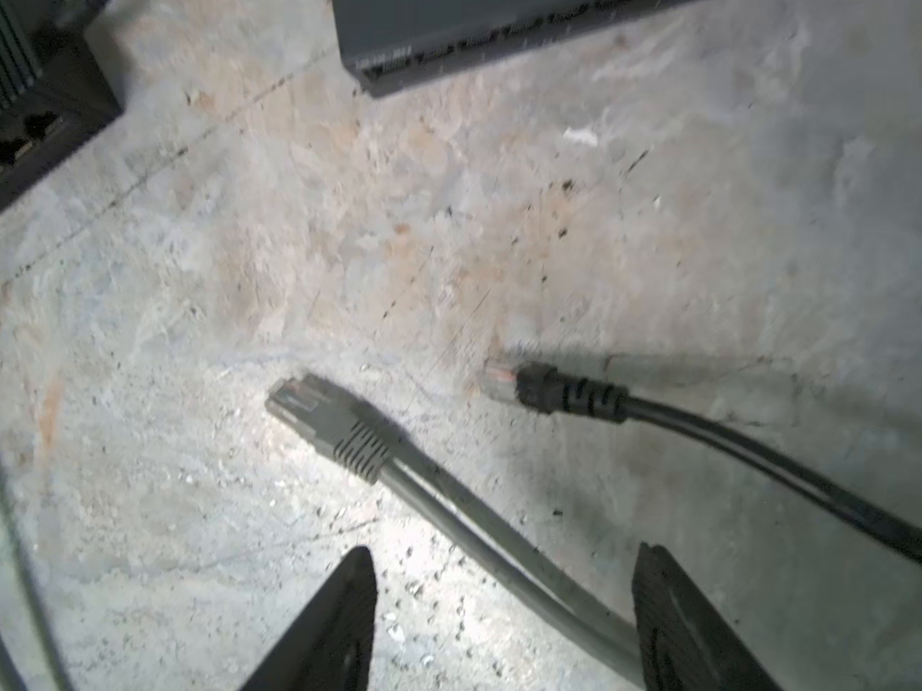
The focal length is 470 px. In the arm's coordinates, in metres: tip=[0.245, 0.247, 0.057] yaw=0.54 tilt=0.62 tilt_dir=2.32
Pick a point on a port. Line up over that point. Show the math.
Port: at (38, 124)
Going straight down, the gripper lands at: (523, 501)
Gap right in the image ~ -0.172 m
Gap up in the image ~ 0.120 m
Image right, in the arm's axes = (cos(yaw), sin(yaw)) = (cos(0.54), sin(0.54)) = (0.858, 0.514)
Image up, in the arm's axes = (-sin(yaw), cos(yaw)) = (-0.514, 0.858)
Move = gap right * image right + gap up * image up = -0.172 * (0.858, 0.514) + 0.120 * (-0.514, 0.858) = (-0.209, 0.015) m
Target = tip + move = (0.245, 0.247) + (-0.209, 0.015) = (0.036, 0.262) m
Length of the move = sqrt((-0.209)**2 + 0.015**2) = 0.210 m
Lined up already (within 0.02 m)? 0.210 >= 0.02, so no
